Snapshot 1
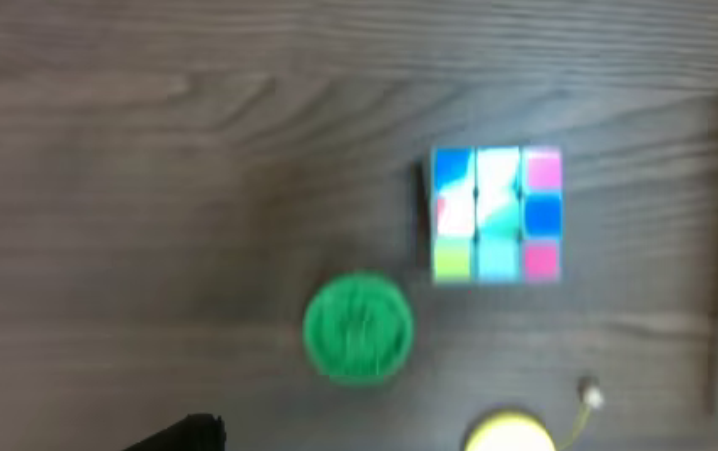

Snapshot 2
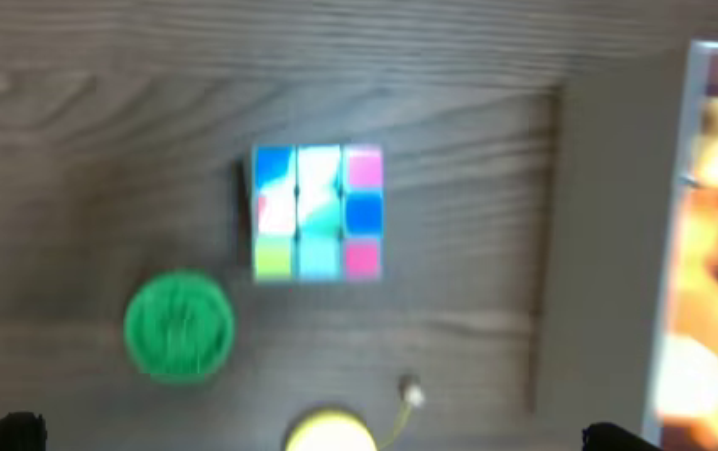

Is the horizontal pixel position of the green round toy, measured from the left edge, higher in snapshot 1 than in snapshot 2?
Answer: yes
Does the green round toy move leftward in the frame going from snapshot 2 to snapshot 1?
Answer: no
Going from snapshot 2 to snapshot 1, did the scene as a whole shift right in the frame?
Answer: yes
